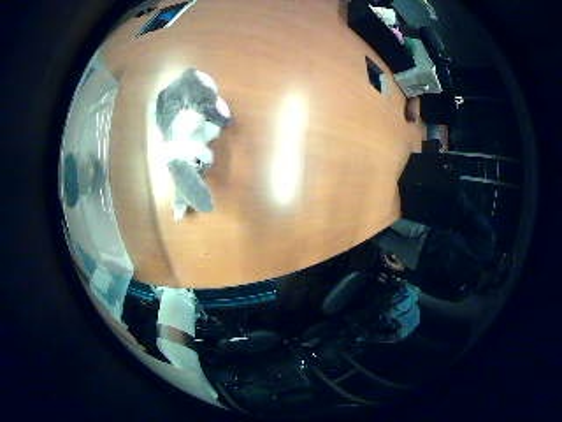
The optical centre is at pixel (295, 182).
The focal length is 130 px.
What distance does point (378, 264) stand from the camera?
45.45 inches

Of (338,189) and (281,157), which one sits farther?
(338,189)

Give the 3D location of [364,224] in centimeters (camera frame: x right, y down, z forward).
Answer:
(23.4, 15.8, 40.9)

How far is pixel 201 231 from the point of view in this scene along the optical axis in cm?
19.2

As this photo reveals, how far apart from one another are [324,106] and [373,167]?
26.0 cm

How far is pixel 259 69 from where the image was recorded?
0.205 meters

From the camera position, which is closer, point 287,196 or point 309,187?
point 287,196

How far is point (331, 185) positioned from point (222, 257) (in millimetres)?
289

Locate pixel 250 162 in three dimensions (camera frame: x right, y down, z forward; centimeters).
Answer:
(-8.2, -2.8, 22.4)

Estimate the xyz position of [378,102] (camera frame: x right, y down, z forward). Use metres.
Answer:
(0.304, -0.280, 0.396)

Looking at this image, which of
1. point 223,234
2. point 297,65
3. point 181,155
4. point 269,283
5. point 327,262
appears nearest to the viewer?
point 181,155

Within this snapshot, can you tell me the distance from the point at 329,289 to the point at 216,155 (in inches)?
46.27

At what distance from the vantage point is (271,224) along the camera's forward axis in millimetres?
254

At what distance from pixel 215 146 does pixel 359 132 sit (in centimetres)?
36.3

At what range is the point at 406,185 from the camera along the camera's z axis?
468 mm

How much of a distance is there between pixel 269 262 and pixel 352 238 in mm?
272

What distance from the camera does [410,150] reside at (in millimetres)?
580

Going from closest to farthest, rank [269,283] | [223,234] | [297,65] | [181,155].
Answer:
[181,155]
[223,234]
[297,65]
[269,283]

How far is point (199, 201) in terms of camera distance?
12.7 centimetres

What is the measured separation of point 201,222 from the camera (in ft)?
0.629

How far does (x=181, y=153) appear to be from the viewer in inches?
4.59

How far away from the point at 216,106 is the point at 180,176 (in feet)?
0.362

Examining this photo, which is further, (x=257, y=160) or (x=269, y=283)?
(x=269, y=283)
